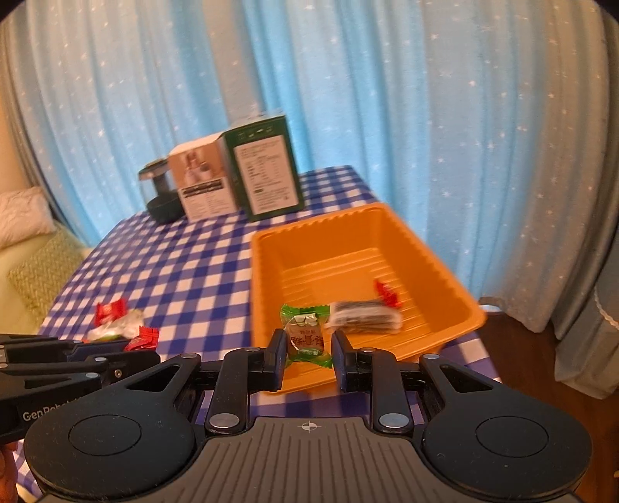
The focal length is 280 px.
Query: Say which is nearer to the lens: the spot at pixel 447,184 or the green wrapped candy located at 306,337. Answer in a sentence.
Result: The spot at pixel 447,184 and the green wrapped candy located at 306,337 differ in depth, and the closer of them is the green wrapped candy located at 306,337.
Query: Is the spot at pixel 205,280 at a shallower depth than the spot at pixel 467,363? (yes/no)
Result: no
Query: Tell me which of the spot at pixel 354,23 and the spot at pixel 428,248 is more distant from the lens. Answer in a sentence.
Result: Between the spot at pixel 354,23 and the spot at pixel 428,248, the one lying at greater depth is the spot at pixel 354,23.
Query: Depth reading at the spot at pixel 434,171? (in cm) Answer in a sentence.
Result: The estimated depth of the spot at pixel 434,171 from the camera is 77.3 cm.
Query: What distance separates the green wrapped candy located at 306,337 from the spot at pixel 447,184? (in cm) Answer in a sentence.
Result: The green wrapped candy located at 306,337 and the spot at pixel 447,184 are 81.6 cm apart.
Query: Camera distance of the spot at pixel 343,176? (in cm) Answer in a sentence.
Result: The depth of the spot at pixel 343,176 is 71.6 cm.
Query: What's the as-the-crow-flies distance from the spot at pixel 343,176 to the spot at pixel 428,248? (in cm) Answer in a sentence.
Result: The actual distance between the spot at pixel 343,176 and the spot at pixel 428,248 is close to 45.2 cm.
